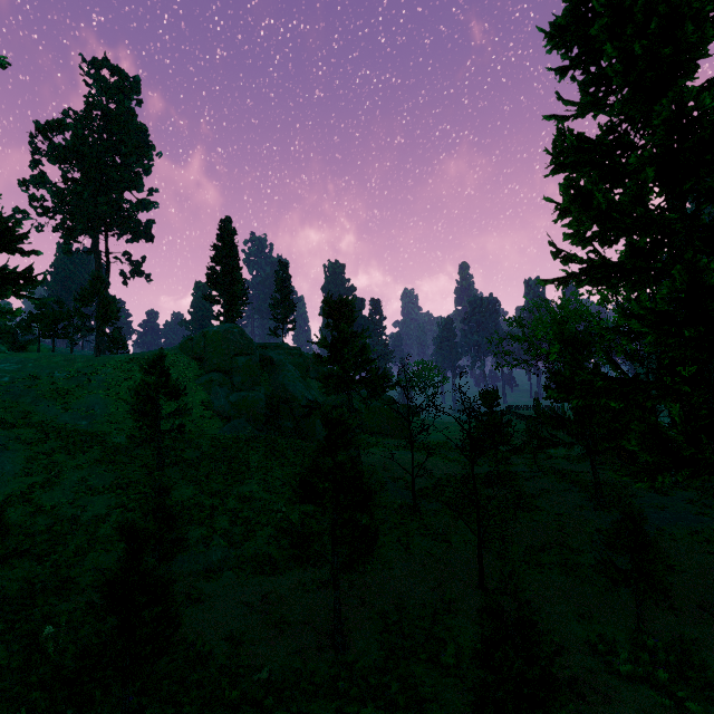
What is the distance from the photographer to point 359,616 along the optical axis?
35.2 ft

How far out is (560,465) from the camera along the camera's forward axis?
27188mm

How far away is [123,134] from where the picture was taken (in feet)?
164

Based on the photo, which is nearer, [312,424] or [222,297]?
[312,424]

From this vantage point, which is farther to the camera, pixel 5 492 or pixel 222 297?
pixel 222 297

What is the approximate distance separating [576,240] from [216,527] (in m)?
16.7

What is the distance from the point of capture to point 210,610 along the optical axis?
10500 mm

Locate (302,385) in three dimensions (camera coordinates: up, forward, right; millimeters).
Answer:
(-2859, 35875, -5437)

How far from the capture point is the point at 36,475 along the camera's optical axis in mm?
16031

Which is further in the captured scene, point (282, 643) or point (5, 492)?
point (5, 492)

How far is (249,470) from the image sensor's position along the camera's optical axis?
19.8m

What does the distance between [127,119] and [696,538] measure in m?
70.8

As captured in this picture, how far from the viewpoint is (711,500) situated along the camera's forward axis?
16891mm

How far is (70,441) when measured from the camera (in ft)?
65.0

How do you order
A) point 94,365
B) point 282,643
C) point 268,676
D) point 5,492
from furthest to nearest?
point 94,365, point 5,492, point 282,643, point 268,676

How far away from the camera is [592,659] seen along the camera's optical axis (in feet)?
30.2

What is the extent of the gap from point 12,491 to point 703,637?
80.1 feet

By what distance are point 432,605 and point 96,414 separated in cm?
2756

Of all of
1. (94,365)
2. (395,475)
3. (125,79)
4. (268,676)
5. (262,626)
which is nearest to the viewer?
(268,676)

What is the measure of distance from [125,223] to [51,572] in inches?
1824

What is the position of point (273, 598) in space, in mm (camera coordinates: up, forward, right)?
(-7659, 11320, -2636)

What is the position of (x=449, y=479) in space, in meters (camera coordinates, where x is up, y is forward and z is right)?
(-8.31, 24.30, 6.26)

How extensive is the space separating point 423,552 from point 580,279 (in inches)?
484
